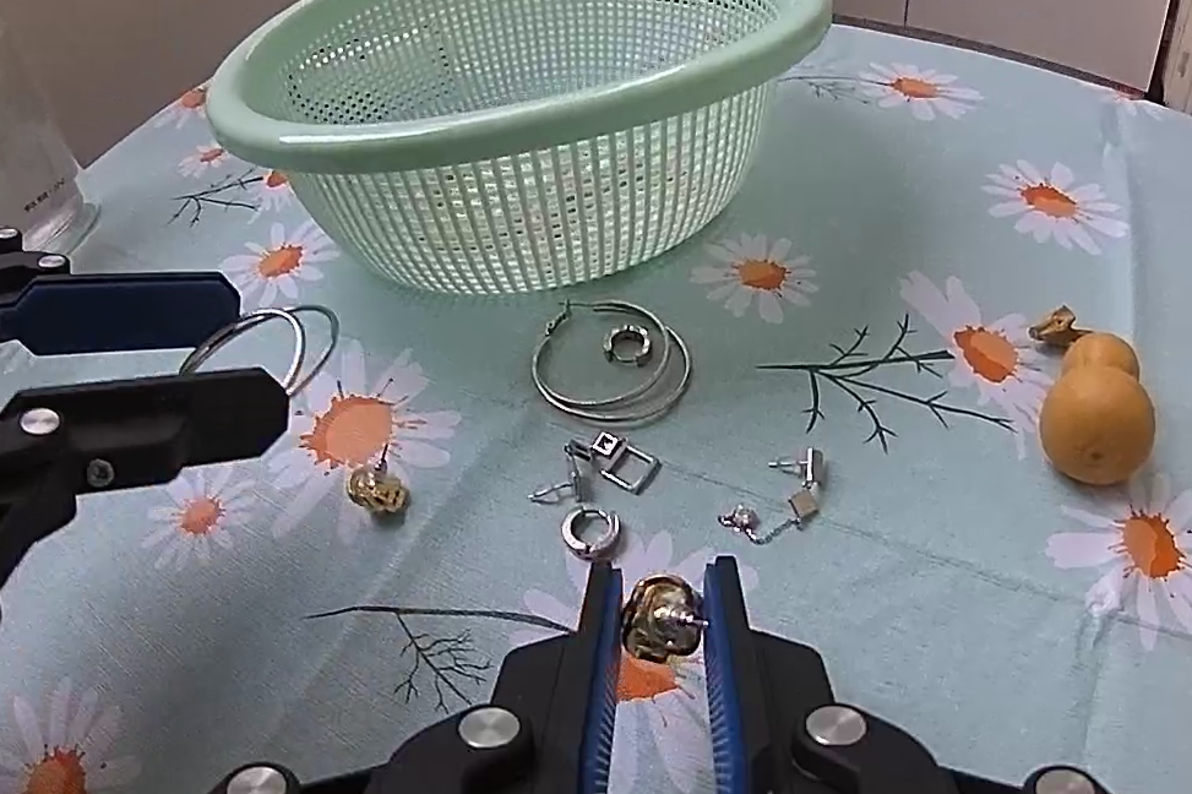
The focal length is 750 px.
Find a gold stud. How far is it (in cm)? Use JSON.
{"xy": [656, 613], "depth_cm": 12.5}
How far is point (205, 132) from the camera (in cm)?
36.5
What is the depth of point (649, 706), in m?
0.15
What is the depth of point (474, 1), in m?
0.30
